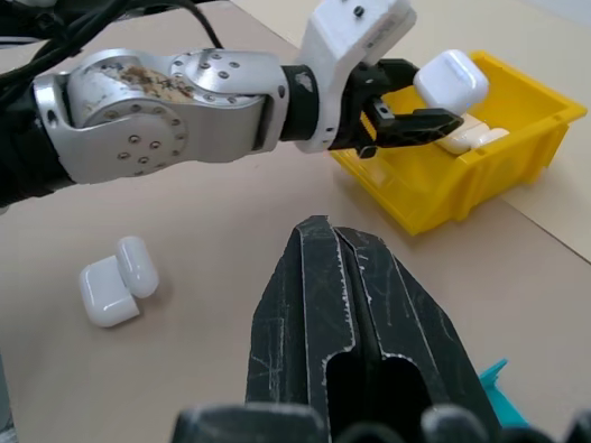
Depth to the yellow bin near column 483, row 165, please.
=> 32.3 cm
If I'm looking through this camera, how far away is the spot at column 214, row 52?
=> 25.0 cm
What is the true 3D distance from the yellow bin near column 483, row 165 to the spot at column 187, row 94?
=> 21.7 cm
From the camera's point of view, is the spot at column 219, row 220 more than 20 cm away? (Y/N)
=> Y
